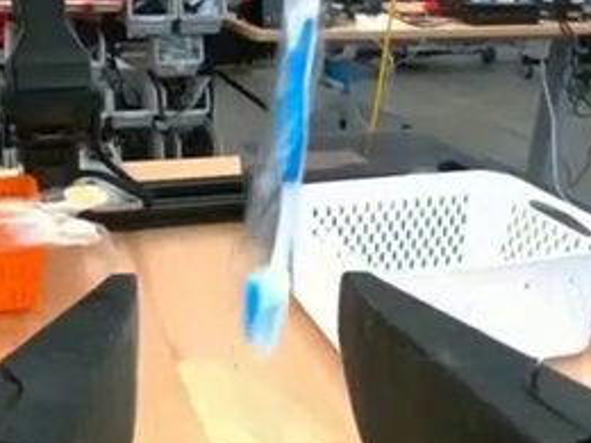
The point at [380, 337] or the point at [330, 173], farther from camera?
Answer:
the point at [330, 173]
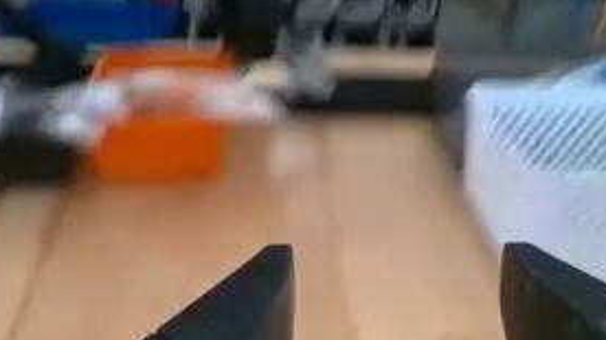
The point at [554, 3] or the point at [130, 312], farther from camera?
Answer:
the point at [554, 3]
